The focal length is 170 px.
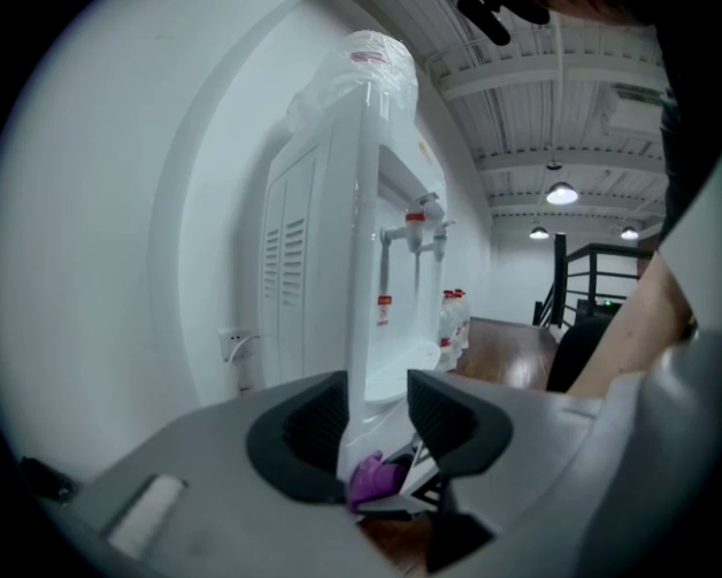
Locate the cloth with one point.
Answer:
(368, 482)

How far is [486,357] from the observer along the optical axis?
1.202 meters

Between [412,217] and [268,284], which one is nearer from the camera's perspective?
[412,217]

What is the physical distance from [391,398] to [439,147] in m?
2.067

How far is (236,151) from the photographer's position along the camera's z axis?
0.365 m

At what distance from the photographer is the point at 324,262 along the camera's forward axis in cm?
18.1

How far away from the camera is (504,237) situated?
4.130 metres

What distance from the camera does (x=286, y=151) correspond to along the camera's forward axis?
0.259 m

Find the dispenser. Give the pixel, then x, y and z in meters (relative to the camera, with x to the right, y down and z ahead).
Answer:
(370, 224), at (0.009, -0.062, 0.161)

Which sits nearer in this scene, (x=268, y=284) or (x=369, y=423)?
(x=369, y=423)

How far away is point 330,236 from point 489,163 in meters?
3.895

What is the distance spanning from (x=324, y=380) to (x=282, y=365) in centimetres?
23.6

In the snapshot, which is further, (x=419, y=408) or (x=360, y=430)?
(x=360, y=430)

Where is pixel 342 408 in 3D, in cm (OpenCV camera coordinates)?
(-1.2, 7.1, 9.1)

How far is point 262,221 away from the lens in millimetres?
321

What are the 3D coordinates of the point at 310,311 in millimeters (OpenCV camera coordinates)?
(-60, 27, 202)

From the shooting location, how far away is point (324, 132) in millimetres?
182

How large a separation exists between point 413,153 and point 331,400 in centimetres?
30.1

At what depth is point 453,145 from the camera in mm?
1626
